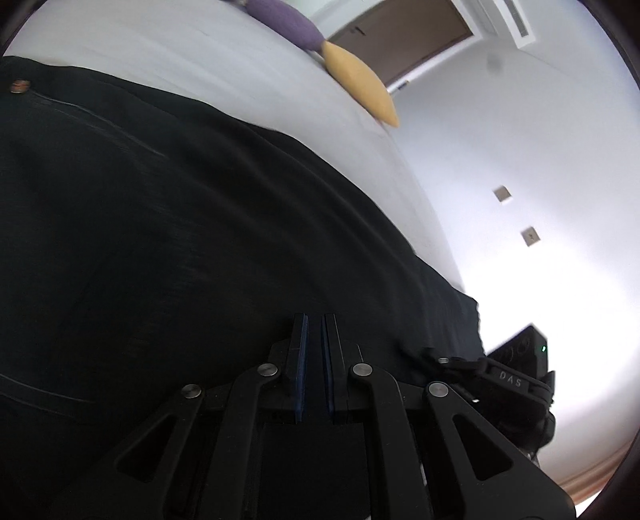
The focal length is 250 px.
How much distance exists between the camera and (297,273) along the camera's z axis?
147mm

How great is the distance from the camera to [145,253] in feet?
0.298

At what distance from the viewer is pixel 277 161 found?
0.174 m

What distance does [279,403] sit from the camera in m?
0.070

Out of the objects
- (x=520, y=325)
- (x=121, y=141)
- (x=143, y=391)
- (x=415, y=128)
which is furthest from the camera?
(x=415, y=128)

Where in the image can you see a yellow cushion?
[359,84]

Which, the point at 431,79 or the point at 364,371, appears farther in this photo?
the point at 431,79

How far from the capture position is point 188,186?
0.119m

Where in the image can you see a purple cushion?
[285, 20]

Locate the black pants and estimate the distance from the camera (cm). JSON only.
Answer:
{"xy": [160, 224], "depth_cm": 10.1}

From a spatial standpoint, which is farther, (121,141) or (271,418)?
(121,141)

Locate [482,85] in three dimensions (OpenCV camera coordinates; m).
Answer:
(1.713, -1.773, 1.617)

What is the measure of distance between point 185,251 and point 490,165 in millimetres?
1964

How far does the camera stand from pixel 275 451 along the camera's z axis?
3.43 inches

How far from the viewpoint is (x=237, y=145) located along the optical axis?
0.503 ft

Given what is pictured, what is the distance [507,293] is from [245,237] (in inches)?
63.01

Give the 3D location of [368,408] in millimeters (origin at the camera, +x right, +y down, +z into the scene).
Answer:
(16, 46, 65)

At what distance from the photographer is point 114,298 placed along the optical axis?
0.074 metres

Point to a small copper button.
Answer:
(19, 86)

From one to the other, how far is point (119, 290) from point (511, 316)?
5.525 ft

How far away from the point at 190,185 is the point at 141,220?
0.036 m
